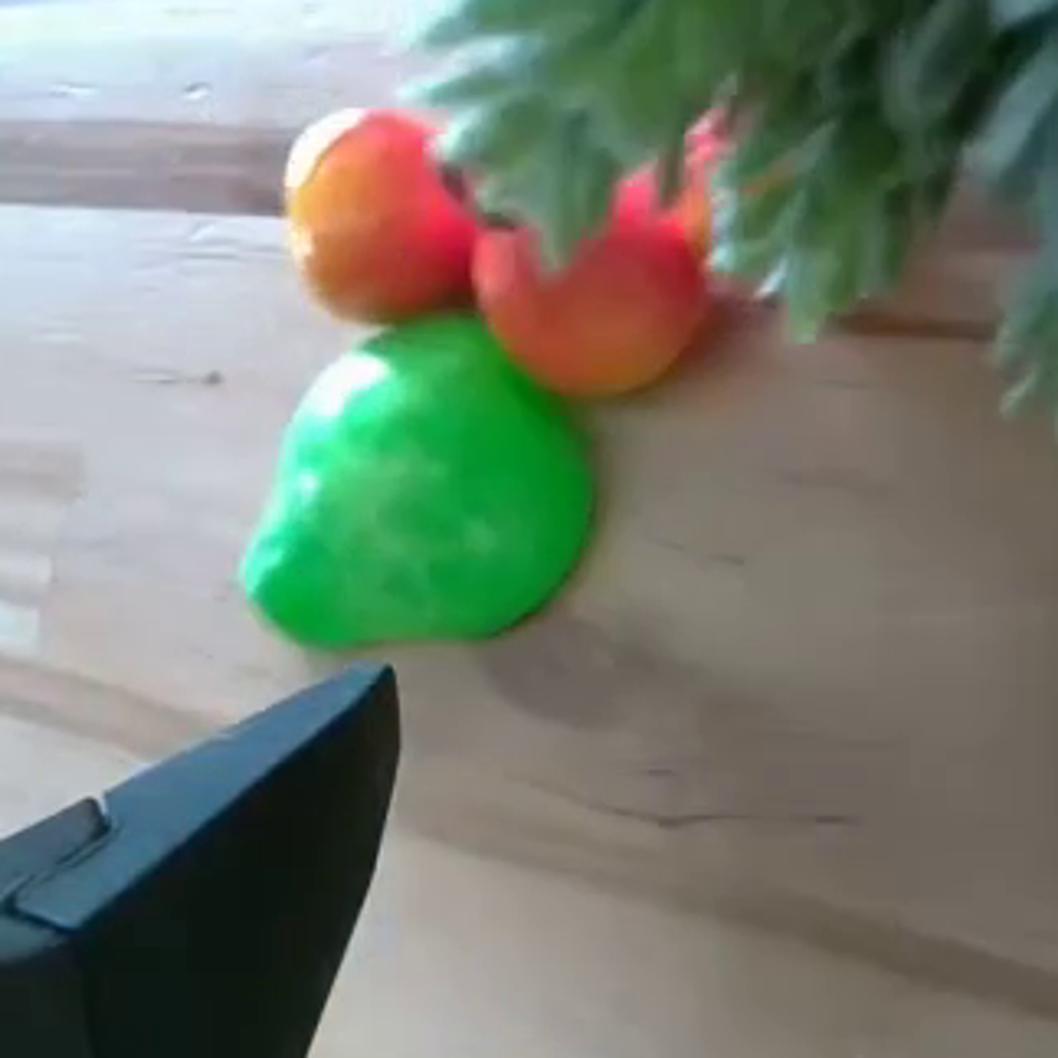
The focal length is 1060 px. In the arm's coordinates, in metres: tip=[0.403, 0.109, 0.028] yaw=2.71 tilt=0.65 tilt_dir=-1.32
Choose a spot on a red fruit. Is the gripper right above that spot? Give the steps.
Red fruit: pixel (378, 217)
Going straight down, the gripper lands at: (870, 684)
Offset right in the image ≈ -0.061 m
Offset up in the image ≈ 0.064 m
Image right, in the arm's axes = (cos(yaw), sin(yaw)) = (cos(2.71), sin(2.71)) = (-0.908, 0.418)
Image up, in the arm's axes = (-sin(yaw), cos(yaw)) = (-0.418, -0.908)
Move = offset right × image right + offset up × image up = -0.061 × (-0.908, 0.418) + 0.064 × (-0.418, -0.908) = (0.029, -0.084) m
Goal = tip + move = (0.403, 0.109) + (0.029, -0.084) = (0.432, 0.025) m
Length of the move = √(0.029² + (-0.084)²) = 0.089 m
Lined up (within 0.02 m)? 0.089 ≥ 0.02, so no
